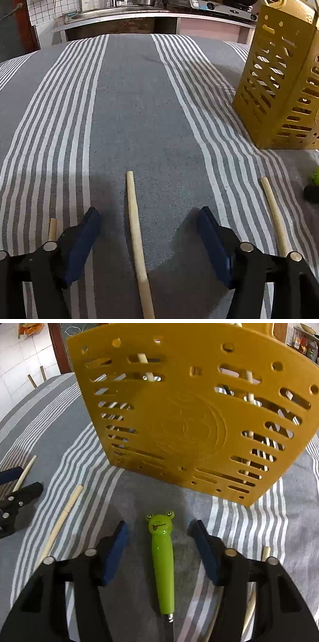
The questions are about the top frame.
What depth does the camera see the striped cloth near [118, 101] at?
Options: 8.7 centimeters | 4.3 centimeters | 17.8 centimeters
17.8 centimeters
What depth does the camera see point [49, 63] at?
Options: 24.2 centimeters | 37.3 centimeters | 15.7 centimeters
24.2 centimeters
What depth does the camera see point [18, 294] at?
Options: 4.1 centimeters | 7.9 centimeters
4.1 centimeters
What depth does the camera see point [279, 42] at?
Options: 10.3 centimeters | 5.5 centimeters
10.3 centimeters
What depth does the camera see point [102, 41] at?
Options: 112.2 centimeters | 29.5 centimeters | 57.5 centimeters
29.5 centimeters
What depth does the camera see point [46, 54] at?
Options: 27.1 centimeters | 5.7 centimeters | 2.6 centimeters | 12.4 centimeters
27.1 centimeters
